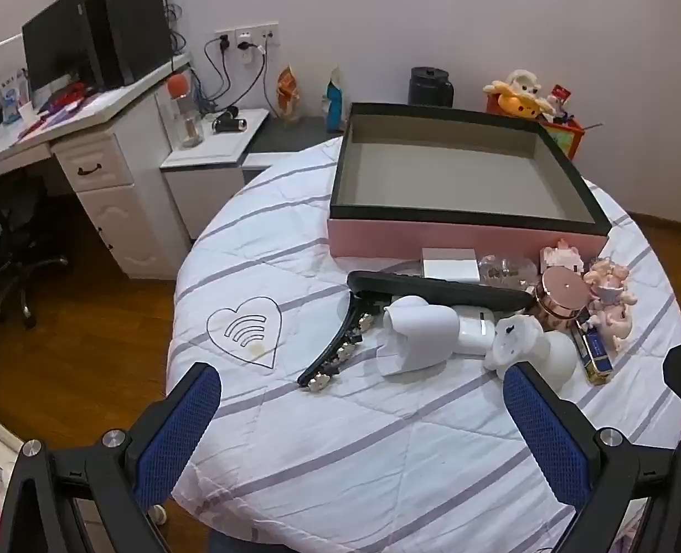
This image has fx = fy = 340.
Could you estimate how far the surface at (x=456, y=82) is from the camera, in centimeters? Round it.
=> That's 104 centimeters.
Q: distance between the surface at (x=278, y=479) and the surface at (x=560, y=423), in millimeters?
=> Estimated: 184 millimeters.
